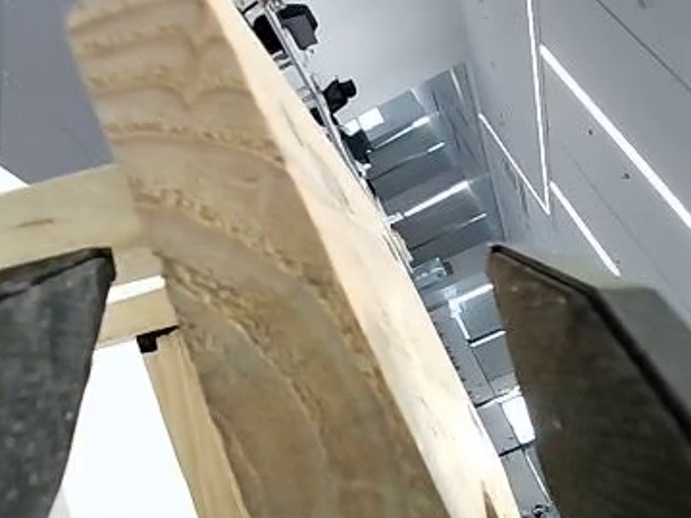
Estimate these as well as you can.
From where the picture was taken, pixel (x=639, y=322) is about 7 cm away.
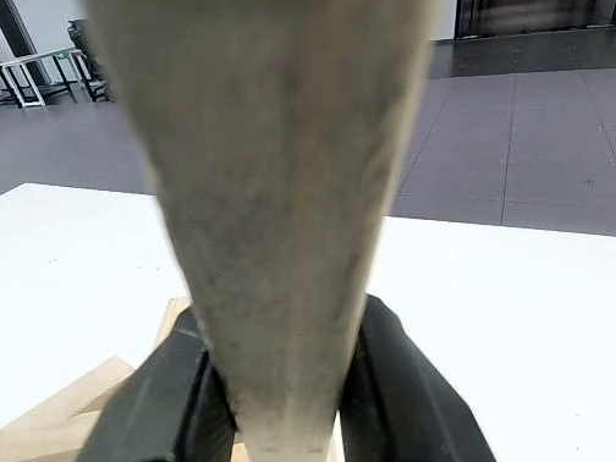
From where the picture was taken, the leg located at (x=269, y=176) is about 5 cm away.
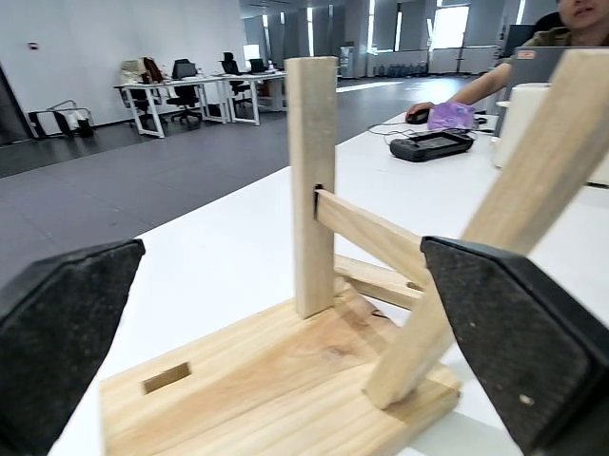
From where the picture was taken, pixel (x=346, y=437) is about 18 cm away.
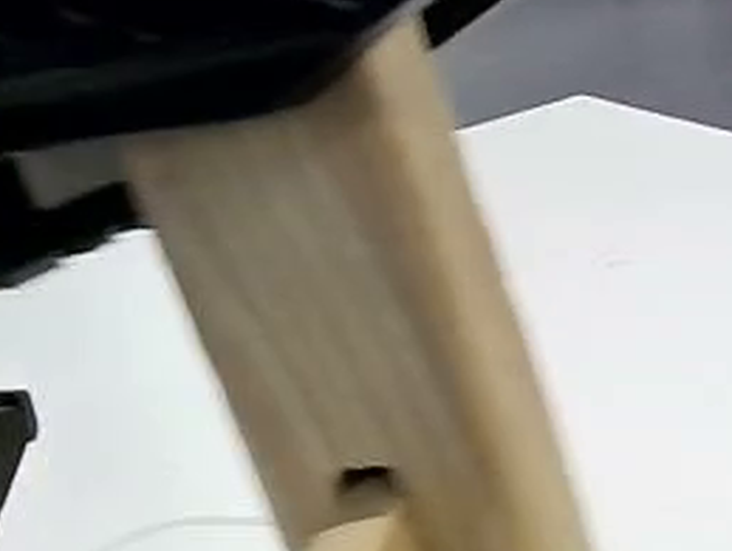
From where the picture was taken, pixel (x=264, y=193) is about 9 cm away.
